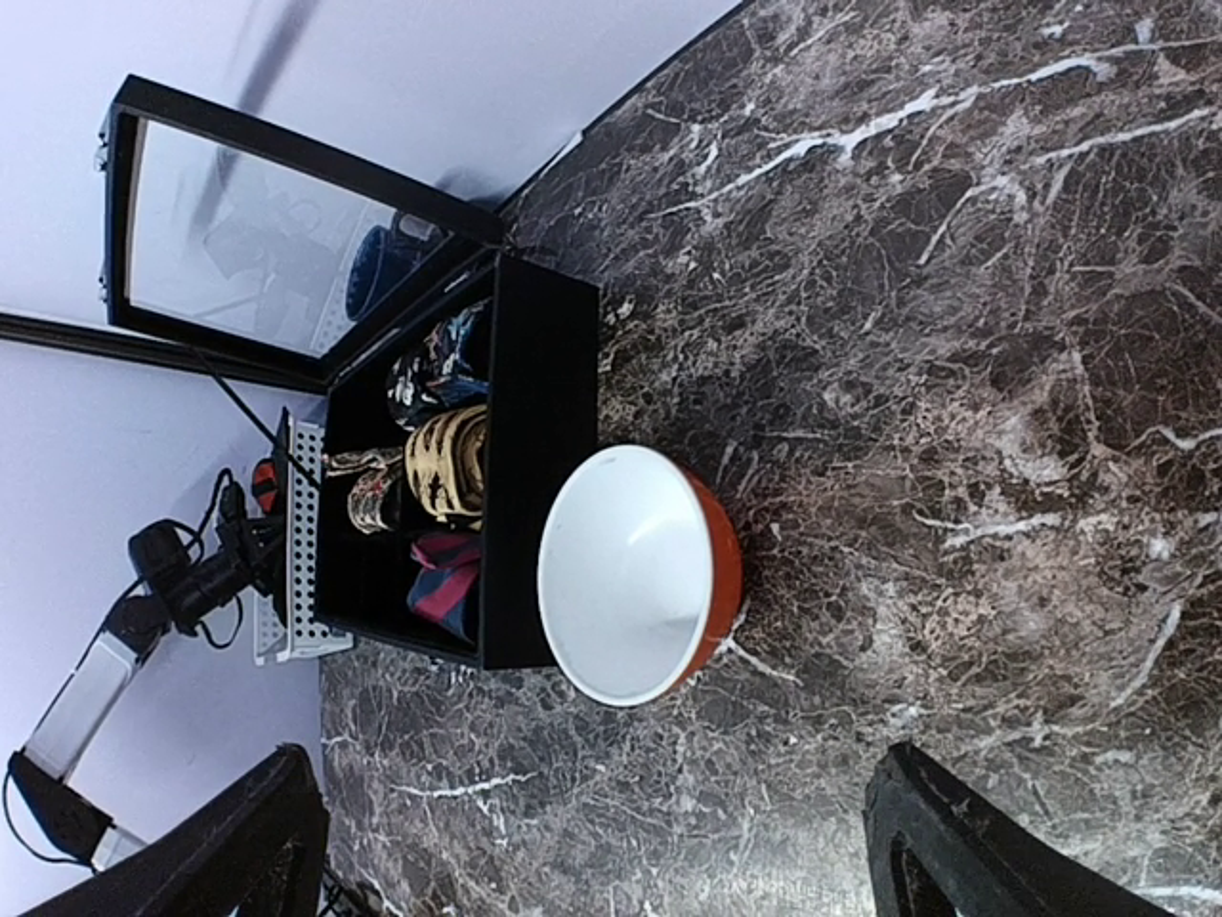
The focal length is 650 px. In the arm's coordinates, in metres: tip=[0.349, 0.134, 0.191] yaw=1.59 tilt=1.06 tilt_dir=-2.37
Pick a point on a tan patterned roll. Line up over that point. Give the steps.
Tan patterned roll: at (449, 459)
Where the gripper would land: (976, 673)
Offset right in the picture ~ -0.252 m
Offset up in the picture ~ 0.119 m
Picture right, in the arm's axes = (cos(yaw), sin(yaw)) = (cos(1.59), sin(1.59)) = (-0.019, 1.000)
Picture up, in the arm's axes = (-sin(yaw), cos(yaw)) = (-1.000, -0.019)
Move = offset right * picture right + offset up * picture up = -0.252 * (-0.019, 1.000) + 0.119 * (-1.000, -0.019) = (-0.114, -0.254) m
Goal = tip + move = (0.349, 0.134) + (-0.114, -0.254) = (0.235, -0.120) m
Length of the move = sqrt((-0.114)**2 + (-0.254)**2) = 0.278 m
Lined up before moving (within 0.02 m)? 0.278 >= 0.02, so no
